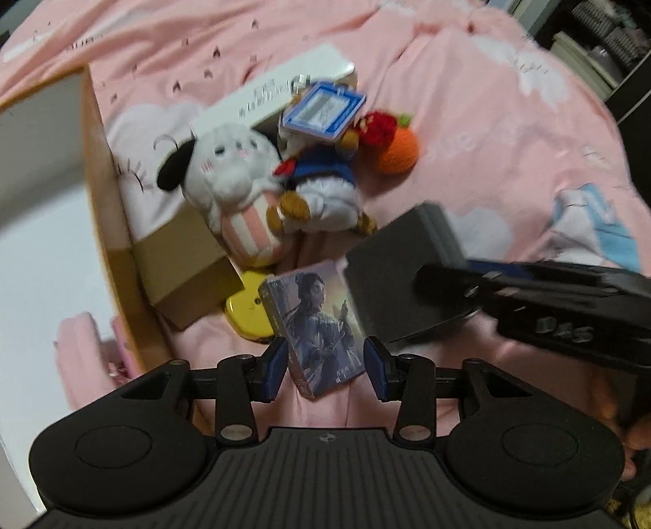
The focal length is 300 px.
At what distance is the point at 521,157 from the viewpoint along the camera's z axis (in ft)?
0.62

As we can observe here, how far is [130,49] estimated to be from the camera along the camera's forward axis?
0.818 feet

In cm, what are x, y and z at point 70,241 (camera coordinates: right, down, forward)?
(-22.3, -2.9, 19.1)

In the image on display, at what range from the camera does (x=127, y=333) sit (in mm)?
101

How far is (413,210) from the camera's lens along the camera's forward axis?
0.597ft

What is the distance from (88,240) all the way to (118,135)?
0.11 m

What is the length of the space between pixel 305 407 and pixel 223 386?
146mm

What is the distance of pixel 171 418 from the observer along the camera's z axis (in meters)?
0.06

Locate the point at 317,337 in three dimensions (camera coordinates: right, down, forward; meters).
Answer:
(-0.008, 0.044, 0.211)

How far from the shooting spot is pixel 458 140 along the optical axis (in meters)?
0.21

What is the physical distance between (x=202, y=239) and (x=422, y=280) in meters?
0.14

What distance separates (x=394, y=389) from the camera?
3.79 inches

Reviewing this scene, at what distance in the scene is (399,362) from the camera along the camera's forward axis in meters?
0.10

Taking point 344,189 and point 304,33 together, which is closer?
point 344,189

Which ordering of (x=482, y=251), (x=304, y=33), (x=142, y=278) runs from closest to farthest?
(x=142, y=278) → (x=482, y=251) → (x=304, y=33)

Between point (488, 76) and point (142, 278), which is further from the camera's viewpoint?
point (488, 76)

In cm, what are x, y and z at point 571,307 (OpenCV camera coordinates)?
(8.7, 1.2, 8.2)

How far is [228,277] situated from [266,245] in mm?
35

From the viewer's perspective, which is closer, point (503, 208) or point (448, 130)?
point (503, 208)

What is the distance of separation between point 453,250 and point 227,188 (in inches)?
5.95

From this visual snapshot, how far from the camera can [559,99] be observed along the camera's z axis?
284 millimetres

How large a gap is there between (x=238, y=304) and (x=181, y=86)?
0.24m

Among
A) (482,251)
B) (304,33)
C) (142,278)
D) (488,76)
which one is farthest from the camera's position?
(304,33)
